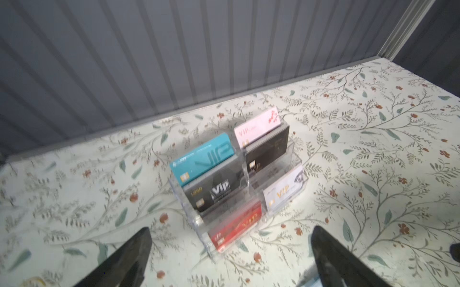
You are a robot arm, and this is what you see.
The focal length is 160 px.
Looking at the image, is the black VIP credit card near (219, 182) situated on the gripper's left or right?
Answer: left
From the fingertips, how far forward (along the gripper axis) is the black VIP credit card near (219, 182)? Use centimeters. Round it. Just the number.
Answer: 12
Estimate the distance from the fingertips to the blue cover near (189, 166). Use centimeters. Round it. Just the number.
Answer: 14
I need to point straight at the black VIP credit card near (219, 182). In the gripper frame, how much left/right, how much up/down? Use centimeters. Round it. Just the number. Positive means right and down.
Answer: [-1, 6]
